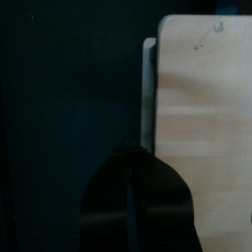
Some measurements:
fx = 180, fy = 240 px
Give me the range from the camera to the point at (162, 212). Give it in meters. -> about 0.073 meters
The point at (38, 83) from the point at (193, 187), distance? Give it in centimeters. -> about 22.9 centimeters
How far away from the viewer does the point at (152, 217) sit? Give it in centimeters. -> about 7.5 centimeters
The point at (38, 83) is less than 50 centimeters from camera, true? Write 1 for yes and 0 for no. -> 1
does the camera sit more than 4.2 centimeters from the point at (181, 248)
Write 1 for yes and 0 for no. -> 1
